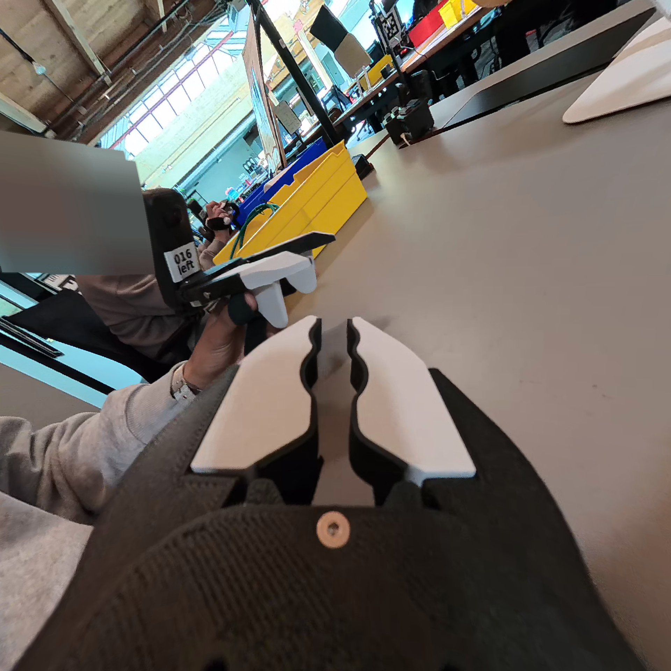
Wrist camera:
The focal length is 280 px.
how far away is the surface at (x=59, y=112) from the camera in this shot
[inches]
About 175.4 inches from the camera.
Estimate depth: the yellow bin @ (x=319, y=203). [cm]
The depth is 48.7 centimetres.
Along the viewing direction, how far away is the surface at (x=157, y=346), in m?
It's about 1.098 metres away.
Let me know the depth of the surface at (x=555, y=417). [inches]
Its depth is about 5.4 inches.
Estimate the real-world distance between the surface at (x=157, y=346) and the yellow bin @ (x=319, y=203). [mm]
approx 944 millimetres
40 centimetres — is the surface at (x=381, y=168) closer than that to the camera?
no
